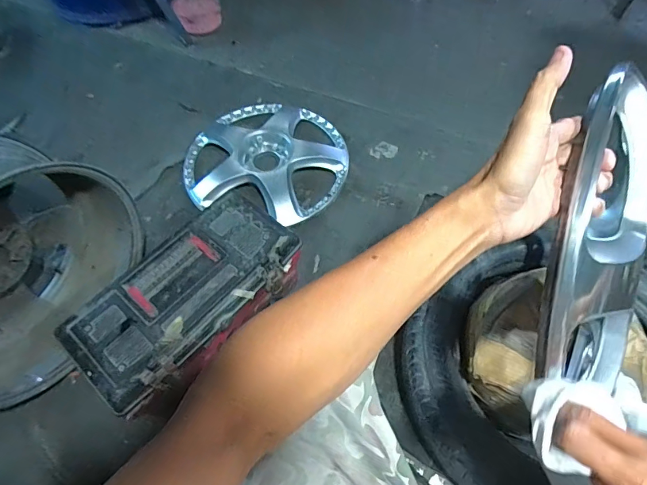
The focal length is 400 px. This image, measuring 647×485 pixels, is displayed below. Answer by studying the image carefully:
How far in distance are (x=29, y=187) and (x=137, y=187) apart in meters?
0.340

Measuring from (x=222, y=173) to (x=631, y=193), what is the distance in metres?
0.896

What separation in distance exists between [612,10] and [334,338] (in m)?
1.868

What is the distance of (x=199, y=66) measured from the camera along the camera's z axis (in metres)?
1.314

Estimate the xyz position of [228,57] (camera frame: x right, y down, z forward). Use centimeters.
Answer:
(-32.8, -64.2, 139.4)

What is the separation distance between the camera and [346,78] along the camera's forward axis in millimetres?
1371

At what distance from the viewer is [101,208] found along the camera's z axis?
2.737 feet

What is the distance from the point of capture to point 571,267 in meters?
0.319

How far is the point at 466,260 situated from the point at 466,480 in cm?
47.4

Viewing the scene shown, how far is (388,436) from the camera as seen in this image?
0.350m

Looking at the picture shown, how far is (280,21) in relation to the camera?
5.066 ft

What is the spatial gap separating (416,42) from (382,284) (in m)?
1.465

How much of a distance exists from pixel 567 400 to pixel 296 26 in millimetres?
1582

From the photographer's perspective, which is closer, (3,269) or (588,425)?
(588,425)

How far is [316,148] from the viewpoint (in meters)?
1.130

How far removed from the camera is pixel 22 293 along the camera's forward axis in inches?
34.40

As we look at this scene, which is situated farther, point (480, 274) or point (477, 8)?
point (477, 8)

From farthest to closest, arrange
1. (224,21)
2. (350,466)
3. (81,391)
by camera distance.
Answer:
1. (224,21)
2. (81,391)
3. (350,466)

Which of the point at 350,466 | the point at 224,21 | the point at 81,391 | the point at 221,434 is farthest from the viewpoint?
the point at 224,21

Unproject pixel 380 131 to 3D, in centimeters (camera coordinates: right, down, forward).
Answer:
(16.6, -32.5, 118.0)

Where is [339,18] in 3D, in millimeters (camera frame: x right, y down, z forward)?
(62, -877, 1576)

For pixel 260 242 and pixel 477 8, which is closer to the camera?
pixel 260 242

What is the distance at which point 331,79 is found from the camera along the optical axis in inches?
53.97
